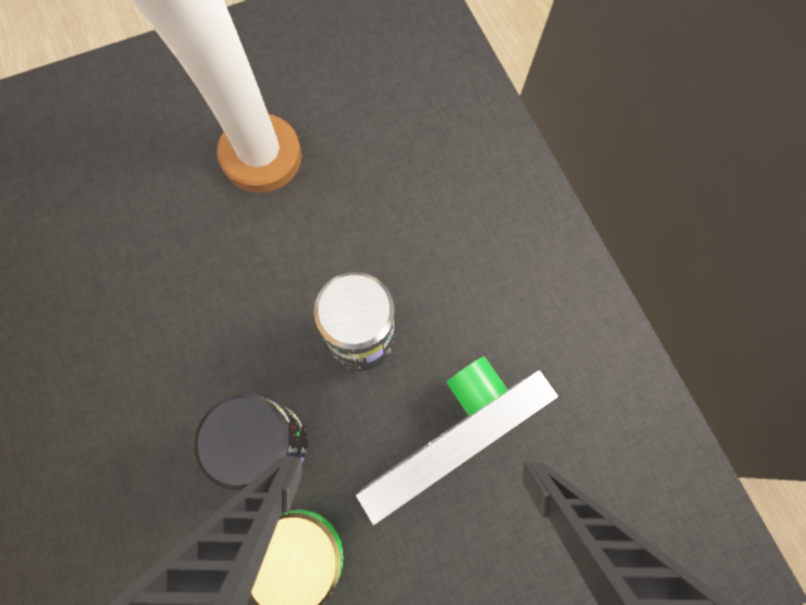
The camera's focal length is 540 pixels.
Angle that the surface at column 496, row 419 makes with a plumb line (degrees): 90°
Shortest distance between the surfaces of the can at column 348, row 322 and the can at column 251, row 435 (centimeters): 7 cm
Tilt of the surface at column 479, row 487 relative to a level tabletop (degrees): 0°
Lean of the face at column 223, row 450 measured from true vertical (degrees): 90°
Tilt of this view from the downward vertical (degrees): 16°
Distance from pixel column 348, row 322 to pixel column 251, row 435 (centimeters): 12 cm
